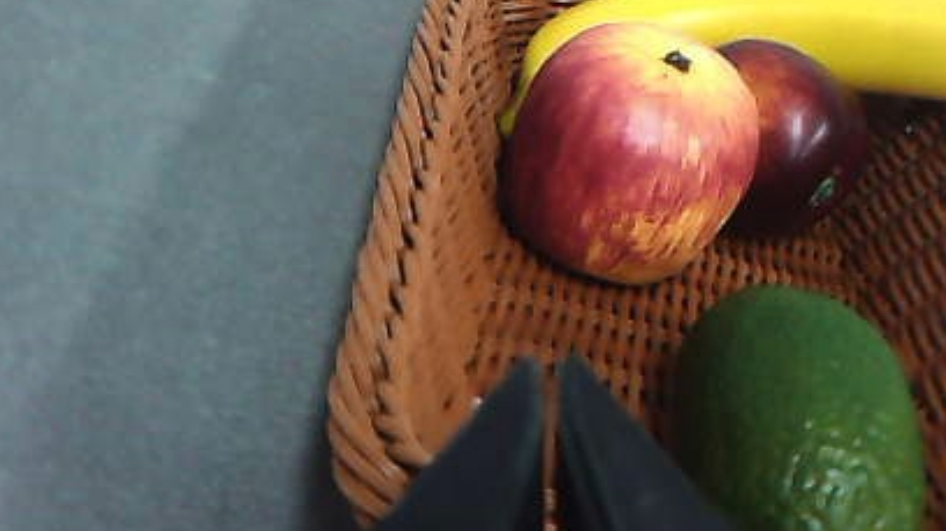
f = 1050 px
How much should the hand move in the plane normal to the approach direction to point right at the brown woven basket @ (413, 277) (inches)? left: 1.1, then down: 1.2
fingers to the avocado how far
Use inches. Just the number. 4.5
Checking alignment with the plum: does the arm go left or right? right
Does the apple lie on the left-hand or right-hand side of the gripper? right
